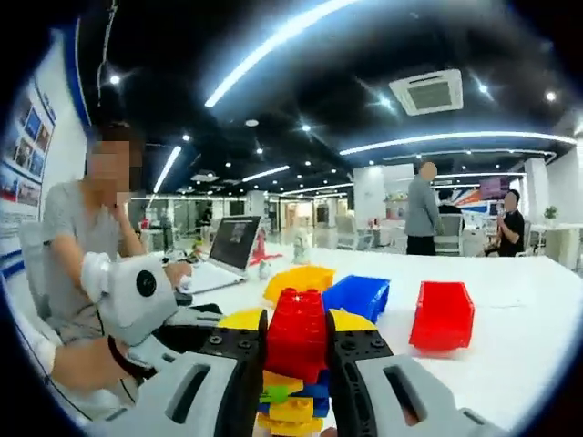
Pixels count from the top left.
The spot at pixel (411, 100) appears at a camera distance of 1.78 m.
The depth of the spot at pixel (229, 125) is 3.09 m.
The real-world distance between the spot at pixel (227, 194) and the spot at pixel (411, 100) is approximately 5.13 m.
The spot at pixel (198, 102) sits 2.26 m from the camera.
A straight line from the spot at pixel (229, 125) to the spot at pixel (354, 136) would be 2.48 m long.
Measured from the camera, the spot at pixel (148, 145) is 3.11 m away.
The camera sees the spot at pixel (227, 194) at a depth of 5.44 m.
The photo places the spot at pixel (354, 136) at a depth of 3.55 m.
